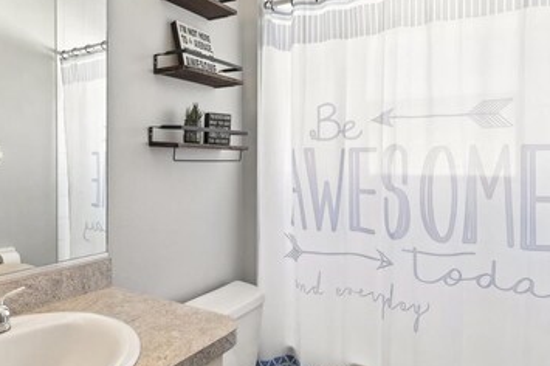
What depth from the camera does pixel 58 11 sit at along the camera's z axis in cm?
116

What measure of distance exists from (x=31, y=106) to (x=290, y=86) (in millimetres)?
1085

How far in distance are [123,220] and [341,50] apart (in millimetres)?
1122

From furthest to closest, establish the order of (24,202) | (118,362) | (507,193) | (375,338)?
(375,338) → (507,193) → (24,202) → (118,362)

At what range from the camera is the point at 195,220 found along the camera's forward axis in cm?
173

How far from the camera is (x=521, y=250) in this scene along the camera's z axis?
144 centimetres

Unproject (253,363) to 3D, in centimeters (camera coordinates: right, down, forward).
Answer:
(-9, 74, 173)

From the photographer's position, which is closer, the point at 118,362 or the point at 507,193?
the point at 118,362

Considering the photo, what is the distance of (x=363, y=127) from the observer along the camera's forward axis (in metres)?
1.69

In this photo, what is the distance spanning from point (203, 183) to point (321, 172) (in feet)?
1.69

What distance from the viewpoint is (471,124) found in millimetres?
1487

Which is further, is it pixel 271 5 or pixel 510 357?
pixel 271 5

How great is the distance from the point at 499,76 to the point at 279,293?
125 cm

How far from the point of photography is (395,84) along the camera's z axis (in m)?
1.60

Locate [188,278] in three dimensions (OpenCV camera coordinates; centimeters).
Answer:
(-36, 39, 170)

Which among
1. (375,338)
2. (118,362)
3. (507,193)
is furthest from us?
(375,338)

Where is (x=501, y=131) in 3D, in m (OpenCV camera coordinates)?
(0.80, -0.19, 1.45)

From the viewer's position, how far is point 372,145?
65.7 inches

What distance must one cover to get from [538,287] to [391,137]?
71cm

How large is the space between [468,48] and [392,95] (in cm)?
31

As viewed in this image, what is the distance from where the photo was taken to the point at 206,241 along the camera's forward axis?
1798 millimetres

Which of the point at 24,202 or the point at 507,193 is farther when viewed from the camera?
the point at 507,193

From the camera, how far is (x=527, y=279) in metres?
1.44
